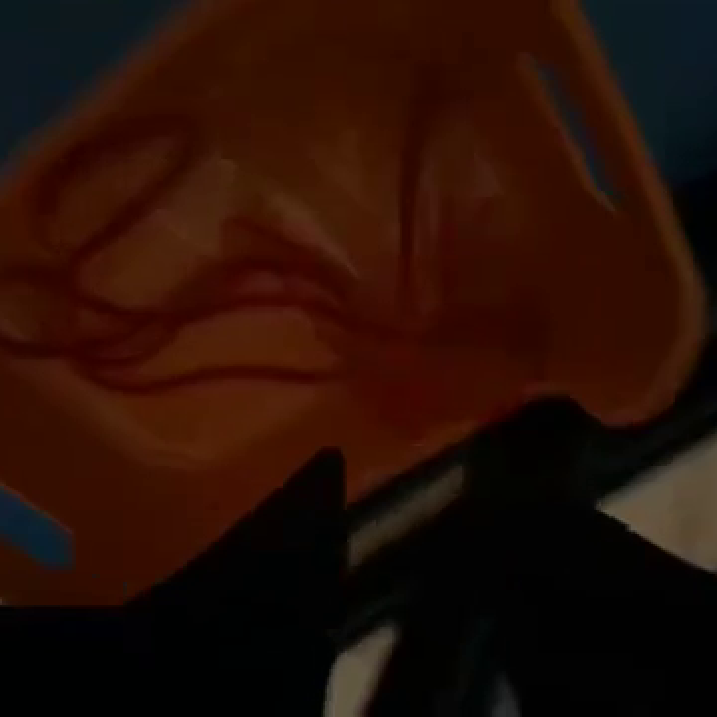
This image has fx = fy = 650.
| left-right and up-down from the tool axis to the orange basket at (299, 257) | 2.3 cm to the left and 2.5 cm up |
| the orange basket forward separation from the gripper tips along the approach axis | 6.0 cm |
